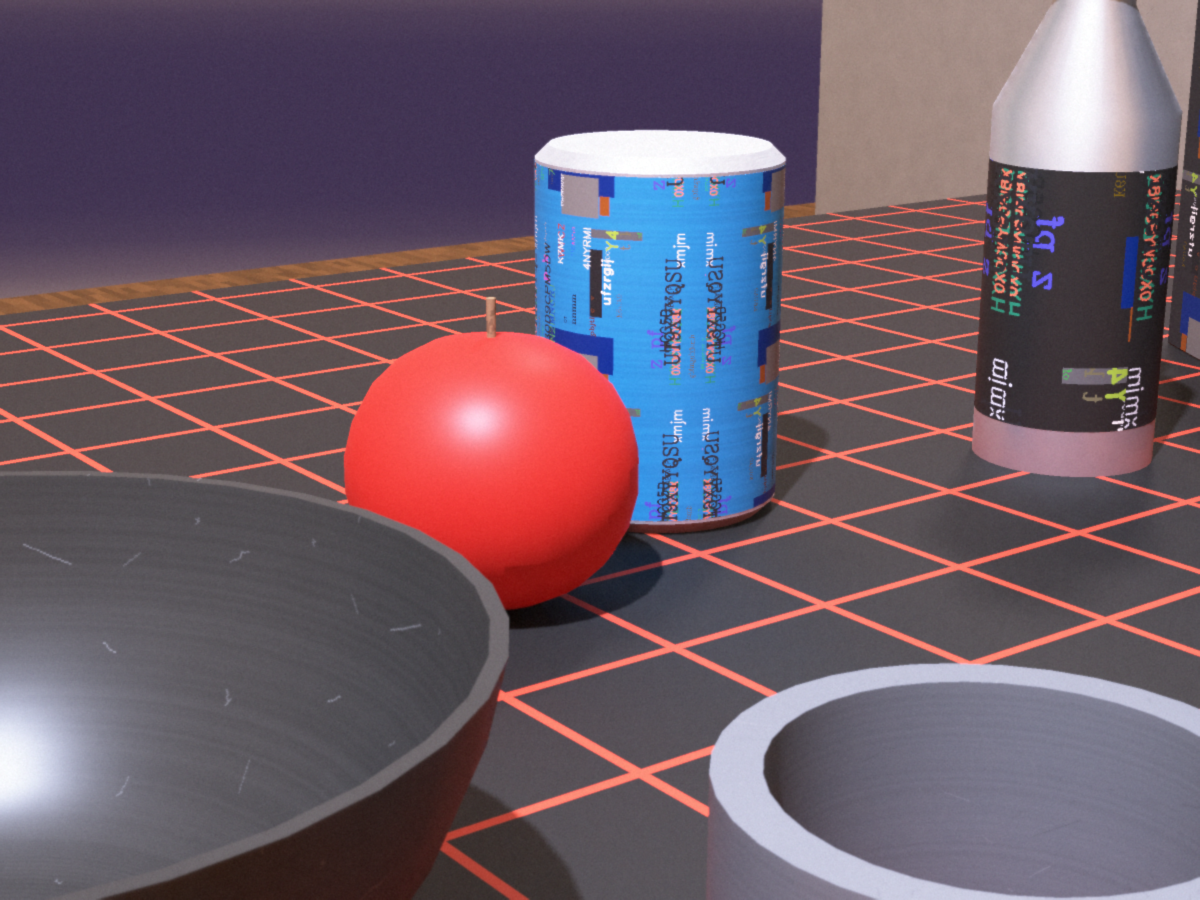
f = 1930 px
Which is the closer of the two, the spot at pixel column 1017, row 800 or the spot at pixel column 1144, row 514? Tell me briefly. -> It looks like the spot at pixel column 1017, row 800 is nearer.
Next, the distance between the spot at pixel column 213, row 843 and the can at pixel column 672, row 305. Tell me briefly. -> Roughly 9.5 inches.
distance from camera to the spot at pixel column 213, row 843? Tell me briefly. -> That's 13.8 inches.
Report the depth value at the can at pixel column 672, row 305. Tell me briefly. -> 21.4 inches, roughly.
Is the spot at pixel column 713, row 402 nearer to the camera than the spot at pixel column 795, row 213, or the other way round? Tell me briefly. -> The spot at pixel column 713, row 402 is closest.
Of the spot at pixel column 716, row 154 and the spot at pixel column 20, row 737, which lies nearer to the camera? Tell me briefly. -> Closer: the spot at pixel column 20, row 737
